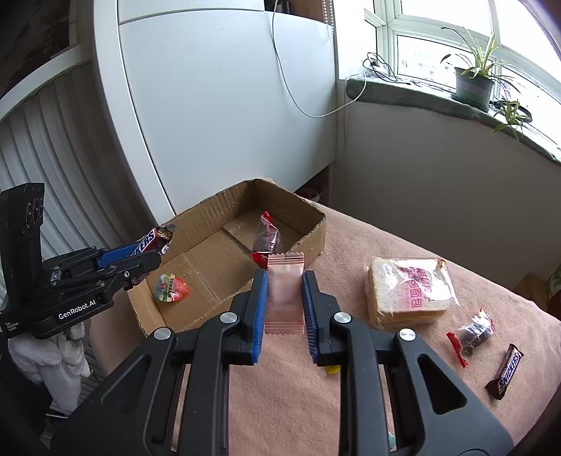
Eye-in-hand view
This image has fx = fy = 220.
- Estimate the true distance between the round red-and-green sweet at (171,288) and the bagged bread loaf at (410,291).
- approx 292 millimeters
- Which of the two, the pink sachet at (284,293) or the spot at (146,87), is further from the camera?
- The spot at (146,87) is the more distant one.
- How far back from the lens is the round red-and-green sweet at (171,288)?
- Close to 247 millimeters.
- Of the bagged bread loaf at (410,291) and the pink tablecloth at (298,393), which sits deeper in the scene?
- the bagged bread loaf
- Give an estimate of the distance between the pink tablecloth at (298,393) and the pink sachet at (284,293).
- It comes to 143 millimeters.
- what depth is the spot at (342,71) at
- That's 594 millimeters.
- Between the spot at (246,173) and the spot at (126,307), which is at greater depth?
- The spot at (246,173), by depth.
